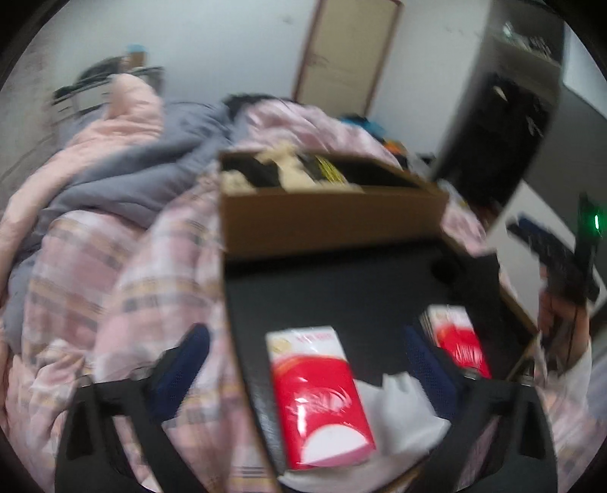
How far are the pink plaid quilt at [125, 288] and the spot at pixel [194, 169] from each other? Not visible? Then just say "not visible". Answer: about 0.255m
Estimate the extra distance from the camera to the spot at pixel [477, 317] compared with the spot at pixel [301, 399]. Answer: about 0.094m
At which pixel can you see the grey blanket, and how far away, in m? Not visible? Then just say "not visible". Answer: [125, 178], 0.246m
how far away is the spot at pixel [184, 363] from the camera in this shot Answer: about 0.076m
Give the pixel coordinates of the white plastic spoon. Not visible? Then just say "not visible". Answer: not visible
